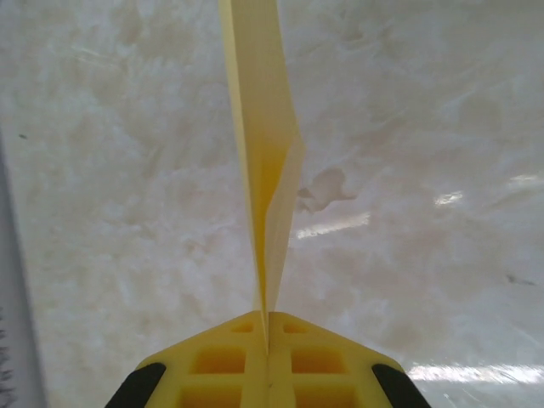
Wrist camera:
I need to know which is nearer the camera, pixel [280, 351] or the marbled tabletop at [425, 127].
Pixel [280, 351] sits closer.

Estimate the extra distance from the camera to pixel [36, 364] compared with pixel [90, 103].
About 111 mm further away.

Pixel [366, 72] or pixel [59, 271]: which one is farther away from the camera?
I'd go with pixel [59, 271].

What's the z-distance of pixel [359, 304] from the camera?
239 mm or so.

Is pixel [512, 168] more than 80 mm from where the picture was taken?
Yes.

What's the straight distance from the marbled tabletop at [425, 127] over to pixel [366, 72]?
54 mm or so.

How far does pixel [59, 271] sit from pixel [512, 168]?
It comes to 522 mm.

